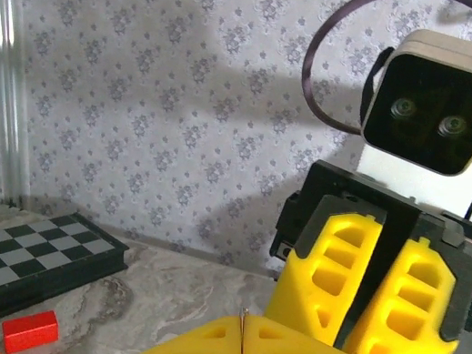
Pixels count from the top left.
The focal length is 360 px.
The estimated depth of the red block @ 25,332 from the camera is 17.3 inches.
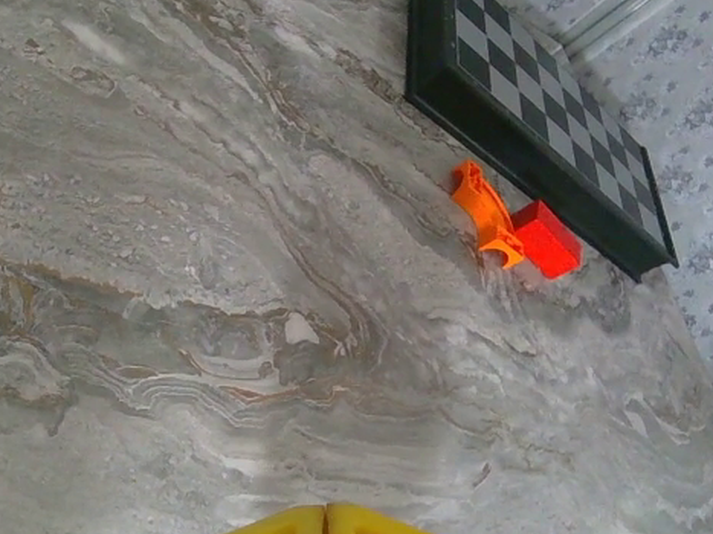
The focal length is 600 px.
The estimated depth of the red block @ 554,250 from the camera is 19.3 inches.
